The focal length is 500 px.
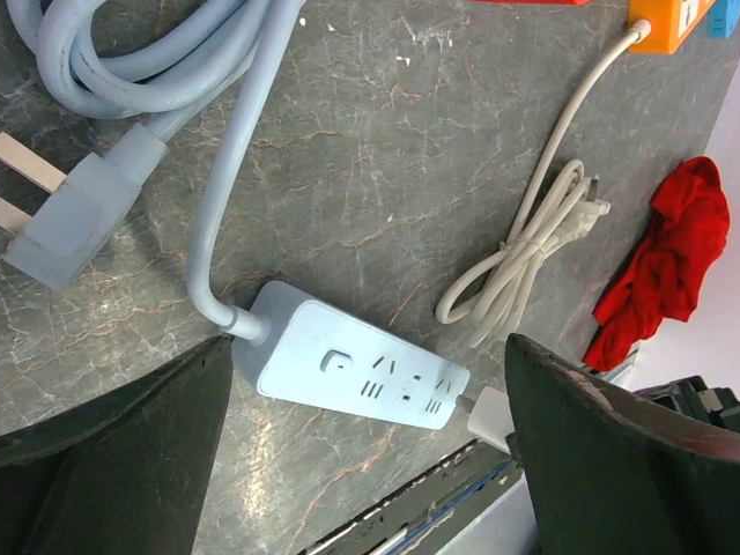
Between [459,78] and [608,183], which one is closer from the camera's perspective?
[459,78]

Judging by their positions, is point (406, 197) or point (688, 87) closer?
point (406, 197)

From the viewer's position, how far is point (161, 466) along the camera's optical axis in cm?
9.8

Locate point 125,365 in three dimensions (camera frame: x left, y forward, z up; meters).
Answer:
(0.089, 0.181, -0.032)

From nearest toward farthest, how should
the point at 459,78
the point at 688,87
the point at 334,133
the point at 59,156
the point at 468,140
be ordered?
1. the point at 59,156
2. the point at 334,133
3. the point at 459,78
4. the point at 468,140
5. the point at 688,87

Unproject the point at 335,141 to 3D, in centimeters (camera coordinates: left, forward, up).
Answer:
(1.5, 21.3, 5.8)

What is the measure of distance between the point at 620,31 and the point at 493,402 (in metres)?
0.292

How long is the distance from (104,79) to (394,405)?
20.4cm

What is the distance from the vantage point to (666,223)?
1.902 ft

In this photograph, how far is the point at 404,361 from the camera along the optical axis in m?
0.261

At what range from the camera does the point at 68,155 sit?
0.474 ft

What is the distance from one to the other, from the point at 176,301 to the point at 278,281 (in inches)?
1.64

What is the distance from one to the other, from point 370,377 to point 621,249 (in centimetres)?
43.2

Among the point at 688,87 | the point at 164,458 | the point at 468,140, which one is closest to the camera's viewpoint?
the point at 164,458

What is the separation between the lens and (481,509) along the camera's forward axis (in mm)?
518

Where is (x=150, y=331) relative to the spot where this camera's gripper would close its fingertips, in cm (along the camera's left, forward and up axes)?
(7.9, 3.4, -0.1)

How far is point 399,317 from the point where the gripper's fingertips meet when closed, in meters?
0.146

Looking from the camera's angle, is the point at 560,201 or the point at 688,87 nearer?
the point at 560,201

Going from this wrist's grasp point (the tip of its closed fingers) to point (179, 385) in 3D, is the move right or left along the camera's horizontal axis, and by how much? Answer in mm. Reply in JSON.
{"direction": "left", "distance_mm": 40}

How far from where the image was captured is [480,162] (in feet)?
0.973

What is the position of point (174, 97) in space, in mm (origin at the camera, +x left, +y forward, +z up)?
(53, 134, 48)

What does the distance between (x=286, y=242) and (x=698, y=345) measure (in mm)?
774

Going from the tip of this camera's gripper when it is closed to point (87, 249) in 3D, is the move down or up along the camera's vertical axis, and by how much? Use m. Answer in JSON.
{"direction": "up", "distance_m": 0.026}

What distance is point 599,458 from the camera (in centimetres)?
8.5

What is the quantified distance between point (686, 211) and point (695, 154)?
0.413 ft

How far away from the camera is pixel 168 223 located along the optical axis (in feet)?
0.567

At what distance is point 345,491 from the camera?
0.320 meters
